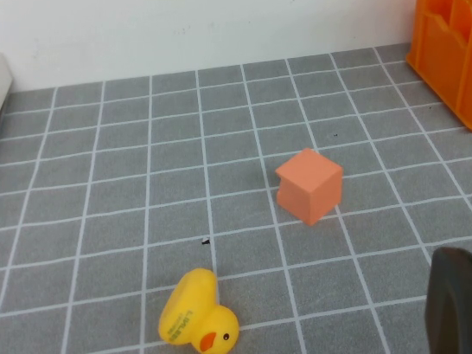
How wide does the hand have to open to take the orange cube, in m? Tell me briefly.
About 0.055 meters, judging by the image.

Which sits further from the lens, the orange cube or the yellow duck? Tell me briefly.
The orange cube, it's more distant.

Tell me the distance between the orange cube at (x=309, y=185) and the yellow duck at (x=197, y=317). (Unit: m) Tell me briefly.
The distance is about 0.124 meters.

